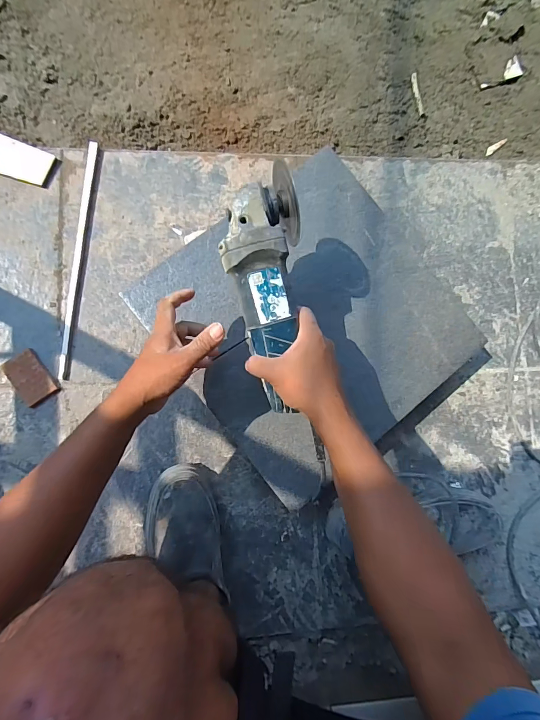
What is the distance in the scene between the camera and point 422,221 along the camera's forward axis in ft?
2.19

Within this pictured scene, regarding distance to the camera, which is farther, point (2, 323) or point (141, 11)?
point (141, 11)

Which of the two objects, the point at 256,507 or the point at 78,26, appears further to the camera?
the point at 78,26

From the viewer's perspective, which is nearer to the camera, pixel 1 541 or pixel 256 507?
pixel 1 541

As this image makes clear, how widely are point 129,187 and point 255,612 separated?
726 mm

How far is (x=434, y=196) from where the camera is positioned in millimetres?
675

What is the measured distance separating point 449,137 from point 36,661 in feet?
3.21

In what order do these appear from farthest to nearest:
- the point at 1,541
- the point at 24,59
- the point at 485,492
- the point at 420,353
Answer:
the point at 24,59 > the point at 485,492 > the point at 420,353 > the point at 1,541

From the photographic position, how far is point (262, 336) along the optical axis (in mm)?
403

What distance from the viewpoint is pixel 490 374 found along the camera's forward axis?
64.5cm

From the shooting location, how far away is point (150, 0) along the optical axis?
0.77 m

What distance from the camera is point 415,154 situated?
2.387 feet

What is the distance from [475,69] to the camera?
79.3 centimetres

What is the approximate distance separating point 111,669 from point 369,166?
2.477 ft

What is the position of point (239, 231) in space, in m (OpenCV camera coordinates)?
(-0.031, -0.133, 0.375)

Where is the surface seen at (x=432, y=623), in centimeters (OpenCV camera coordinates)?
(13.3, 21.6, 29.5)

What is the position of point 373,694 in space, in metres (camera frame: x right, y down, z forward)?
(0.165, 0.532, 0.574)

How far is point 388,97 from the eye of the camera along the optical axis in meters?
0.75

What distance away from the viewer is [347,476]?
35.2 centimetres

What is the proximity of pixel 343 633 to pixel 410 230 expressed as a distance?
27.52 inches

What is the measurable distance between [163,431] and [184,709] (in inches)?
16.98

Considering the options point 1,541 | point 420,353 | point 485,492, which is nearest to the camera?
point 1,541

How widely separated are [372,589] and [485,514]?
0.33m
